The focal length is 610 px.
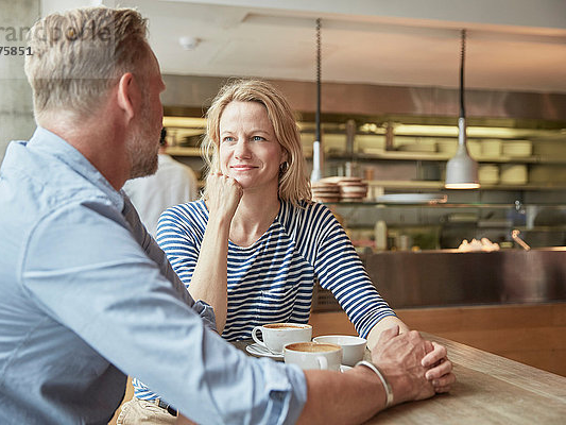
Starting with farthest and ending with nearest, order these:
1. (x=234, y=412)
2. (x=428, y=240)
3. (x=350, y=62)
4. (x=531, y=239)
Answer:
(x=428, y=240) > (x=350, y=62) > (x=531, y=239) > (x=234, y=412)

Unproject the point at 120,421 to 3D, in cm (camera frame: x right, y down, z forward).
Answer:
(-35, 45, 133)

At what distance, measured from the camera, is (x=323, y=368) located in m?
0.99

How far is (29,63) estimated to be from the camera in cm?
100

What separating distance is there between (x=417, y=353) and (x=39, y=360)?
63 cm

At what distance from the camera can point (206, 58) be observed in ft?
15.4

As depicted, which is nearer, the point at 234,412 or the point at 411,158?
the point at 234,412

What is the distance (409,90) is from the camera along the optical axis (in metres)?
5.71

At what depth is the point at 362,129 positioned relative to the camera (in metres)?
6.32

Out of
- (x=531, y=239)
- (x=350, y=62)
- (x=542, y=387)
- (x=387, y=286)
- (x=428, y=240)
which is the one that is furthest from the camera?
(x=428, y=240)

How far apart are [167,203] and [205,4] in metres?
1.19

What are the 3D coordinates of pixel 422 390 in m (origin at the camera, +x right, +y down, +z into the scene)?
(0.23, 0.29, 1.02)

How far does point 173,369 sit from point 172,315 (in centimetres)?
7

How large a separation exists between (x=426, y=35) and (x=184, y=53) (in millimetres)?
1730

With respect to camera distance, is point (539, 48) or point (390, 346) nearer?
point (390, 346)

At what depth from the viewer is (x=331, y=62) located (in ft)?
15.9

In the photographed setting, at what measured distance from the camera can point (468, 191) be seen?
6863 mm

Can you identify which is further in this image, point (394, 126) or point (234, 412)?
point (394, 126)

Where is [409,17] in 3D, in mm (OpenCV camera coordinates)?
(723, -1116, 3528)

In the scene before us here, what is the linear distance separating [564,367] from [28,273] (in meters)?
3.13

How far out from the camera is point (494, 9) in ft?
12.0

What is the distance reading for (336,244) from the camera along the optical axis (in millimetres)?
1747

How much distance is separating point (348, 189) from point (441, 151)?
3886 mm
